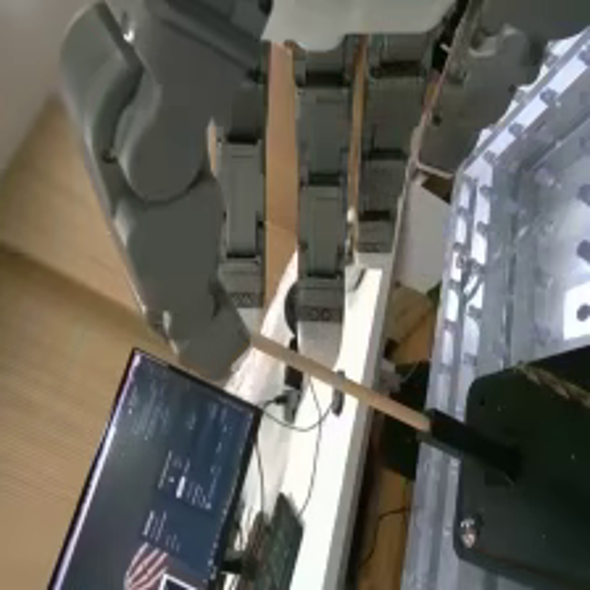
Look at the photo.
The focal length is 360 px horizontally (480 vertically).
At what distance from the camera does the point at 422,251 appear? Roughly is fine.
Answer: 27 inches.
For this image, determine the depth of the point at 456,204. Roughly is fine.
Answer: 12 inches.
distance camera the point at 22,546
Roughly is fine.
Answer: 81 inches.
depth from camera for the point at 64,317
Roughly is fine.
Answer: 95 inches.
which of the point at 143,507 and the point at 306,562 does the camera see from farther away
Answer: The point at 143,507.
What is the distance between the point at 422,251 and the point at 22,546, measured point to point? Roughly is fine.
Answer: 100 inches.
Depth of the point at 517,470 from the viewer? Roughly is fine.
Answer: 6 inches.
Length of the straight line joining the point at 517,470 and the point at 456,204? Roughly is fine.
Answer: 7 inches.
